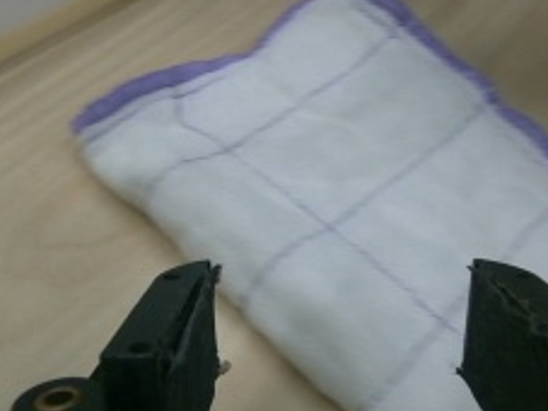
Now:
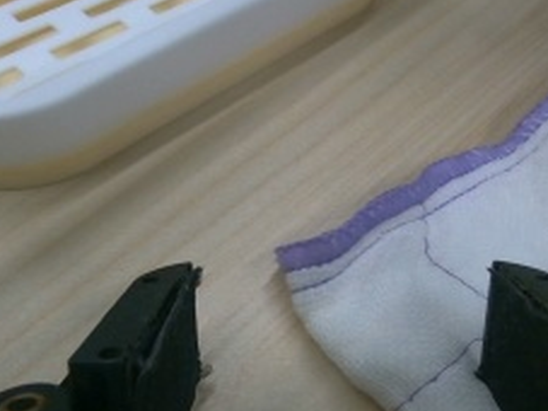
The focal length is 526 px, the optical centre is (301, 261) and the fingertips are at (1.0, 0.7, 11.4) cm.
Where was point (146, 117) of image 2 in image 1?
out of view
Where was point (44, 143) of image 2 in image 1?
out of view
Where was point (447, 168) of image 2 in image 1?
[197, 67]
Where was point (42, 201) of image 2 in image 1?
out of view
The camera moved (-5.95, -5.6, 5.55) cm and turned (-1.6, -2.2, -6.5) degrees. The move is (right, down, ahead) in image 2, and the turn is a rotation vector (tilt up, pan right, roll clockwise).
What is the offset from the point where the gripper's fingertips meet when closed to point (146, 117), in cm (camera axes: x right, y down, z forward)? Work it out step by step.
In image 1: out of view, so can't triangulate
Depth: about 13.6 cm
Right of the camera = (x - centre x) * depth / focal length = (146 - 301) * 13.6 / 526 = -4.0 cm
Down from the camera = (y - centre y) * depth / focal length = (117 - 261) * 13.6 / 526 = -3.7 cm
Offset = (right, down, depth) - fingertips = (-4.0, -3.7, 13.6) - (1.0, 0.7, 11.4) = (-5.0, -4.4, 2.2) cm
Would the fingertips close on that exact spot? no
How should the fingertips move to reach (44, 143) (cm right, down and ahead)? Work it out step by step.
In image 1: out of view, so can't triangulate
Depth: about 11.9 cm
Right of the camera = (x - centre x) * depth / focal length = (44 - 301) * 11.9 / 526 = -5.8 cm
Down from the camera = (y - centre y) * depth / focal length = (143 - 261) * 11.9 / 526 = -2.7 cm
Offset = (right, down, depth) - fingertips = (-5.8, -2.7, 11.9) - (1.0, 0.7, 11.4) = (-6.8, -3.4, 0.5) cm
Would the fingertips close on that exact spot? no
